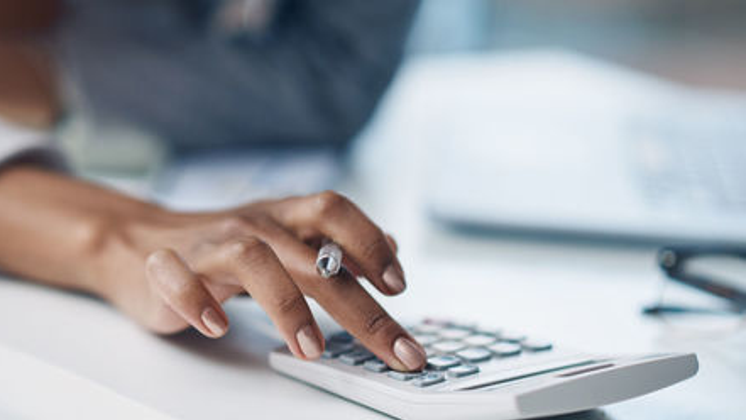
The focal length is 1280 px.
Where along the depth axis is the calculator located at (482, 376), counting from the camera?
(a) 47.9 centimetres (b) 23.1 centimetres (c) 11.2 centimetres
(a) 47.9 centimetres
